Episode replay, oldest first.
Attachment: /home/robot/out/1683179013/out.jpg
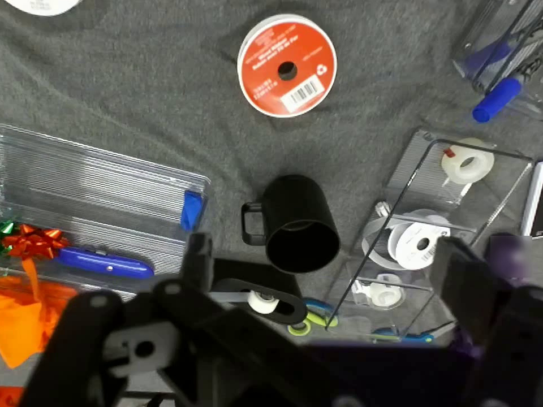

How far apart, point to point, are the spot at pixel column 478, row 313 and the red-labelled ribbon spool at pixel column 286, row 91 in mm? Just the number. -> 341
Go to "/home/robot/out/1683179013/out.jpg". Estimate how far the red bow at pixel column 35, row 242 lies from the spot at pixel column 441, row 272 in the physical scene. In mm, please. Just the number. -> 462
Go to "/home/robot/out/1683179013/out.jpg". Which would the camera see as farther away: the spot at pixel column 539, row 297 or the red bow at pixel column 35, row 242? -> red bow at pixel column 35, row 242
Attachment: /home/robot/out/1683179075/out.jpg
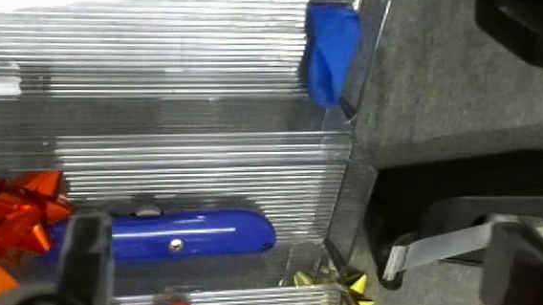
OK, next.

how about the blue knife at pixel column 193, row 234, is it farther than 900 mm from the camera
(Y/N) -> N.
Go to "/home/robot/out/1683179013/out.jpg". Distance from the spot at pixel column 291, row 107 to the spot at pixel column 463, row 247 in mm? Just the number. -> 324
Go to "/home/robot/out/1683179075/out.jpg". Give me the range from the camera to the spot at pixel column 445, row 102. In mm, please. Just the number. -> 434
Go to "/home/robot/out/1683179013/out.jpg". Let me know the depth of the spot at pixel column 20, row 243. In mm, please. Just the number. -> 464
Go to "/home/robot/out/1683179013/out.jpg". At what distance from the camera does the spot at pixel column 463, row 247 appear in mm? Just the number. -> 149
